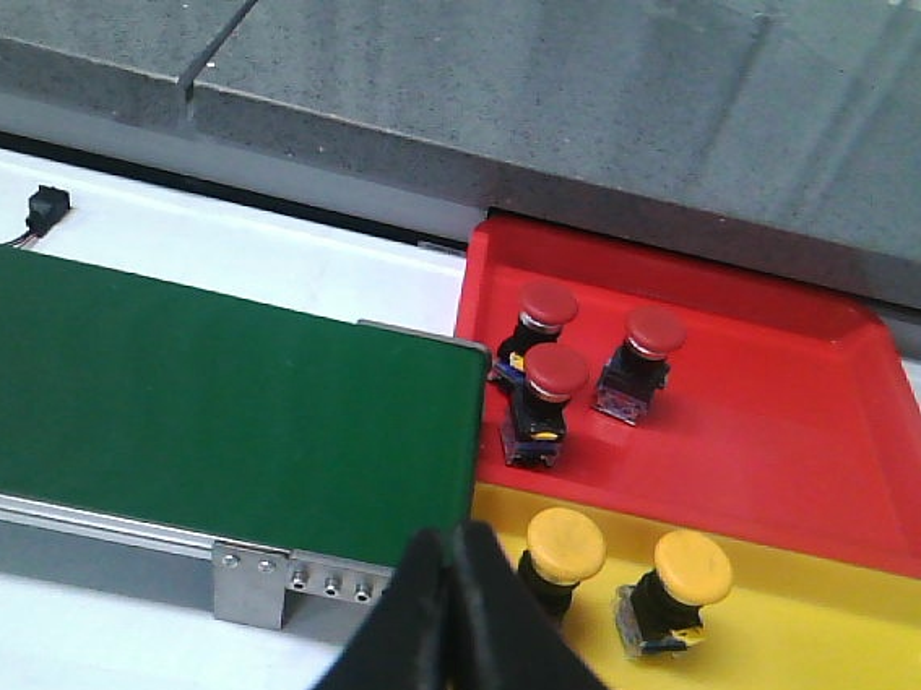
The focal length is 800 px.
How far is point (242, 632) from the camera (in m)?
0.393
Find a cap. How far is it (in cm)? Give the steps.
Position in the image: (562, 536)
Edges: (554, 508), (578, 580)
Span in pixels = √((578 − 554)² + (580 − 508)²) = 76 px
Actual span ≈ 3.5 cm
Depth = focal length × actual span / span in pixels = 800 × 3.5 / 76 = 36.8 cm
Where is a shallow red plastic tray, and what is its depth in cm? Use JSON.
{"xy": [783, 439], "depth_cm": 55.3}
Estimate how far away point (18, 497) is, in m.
0.343
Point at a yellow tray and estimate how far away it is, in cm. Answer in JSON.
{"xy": [830, 669], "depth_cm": 43.6}
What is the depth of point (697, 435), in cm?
54.1
